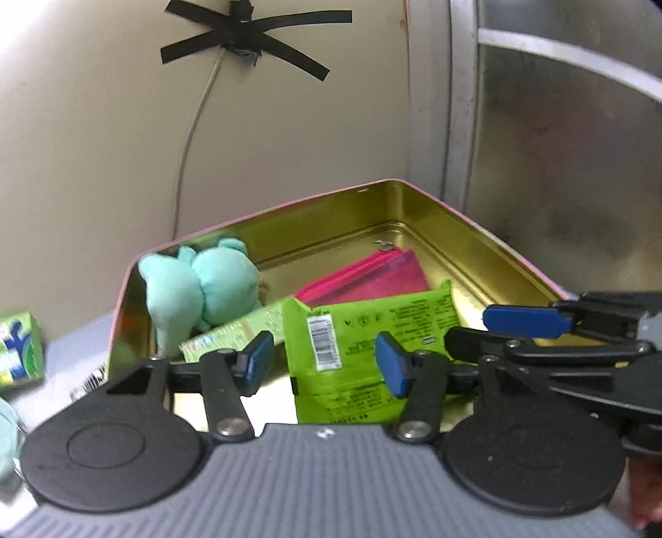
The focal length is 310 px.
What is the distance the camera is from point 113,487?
3.7 centimetres

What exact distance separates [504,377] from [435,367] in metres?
0.02

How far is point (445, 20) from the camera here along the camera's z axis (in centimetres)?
30.6

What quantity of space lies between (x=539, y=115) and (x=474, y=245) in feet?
0.78

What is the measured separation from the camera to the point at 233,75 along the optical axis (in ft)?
0.88

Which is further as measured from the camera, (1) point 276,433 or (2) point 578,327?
(2) point 578,327

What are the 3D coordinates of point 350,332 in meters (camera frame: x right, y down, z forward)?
(0.014, 0.032, 0.155)

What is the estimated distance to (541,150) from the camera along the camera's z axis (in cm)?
31.8

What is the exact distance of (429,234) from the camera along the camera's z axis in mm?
314

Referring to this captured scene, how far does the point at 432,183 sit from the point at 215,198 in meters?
0.34

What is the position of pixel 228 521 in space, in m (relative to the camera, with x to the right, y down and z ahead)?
(-0.015, 0.041, 0.036)

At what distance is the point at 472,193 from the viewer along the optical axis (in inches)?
17.99

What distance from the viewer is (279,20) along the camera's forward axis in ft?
0.83

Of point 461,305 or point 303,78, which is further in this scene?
point 303,78

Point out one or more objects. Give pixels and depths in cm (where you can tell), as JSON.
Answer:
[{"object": "green flat box", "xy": [232, 331], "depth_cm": 22.8}, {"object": "lime green packet", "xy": [356, 356]}, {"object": "pink pouch", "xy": [372, 282]}, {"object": "teal plush toy", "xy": [195, 290], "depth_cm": 23.5}, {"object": "metal-framed panel", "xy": [559, 145], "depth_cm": 29.1}]

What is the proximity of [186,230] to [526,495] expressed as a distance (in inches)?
14.17

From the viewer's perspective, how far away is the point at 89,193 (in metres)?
0.24

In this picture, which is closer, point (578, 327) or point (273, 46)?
point (578, 327)
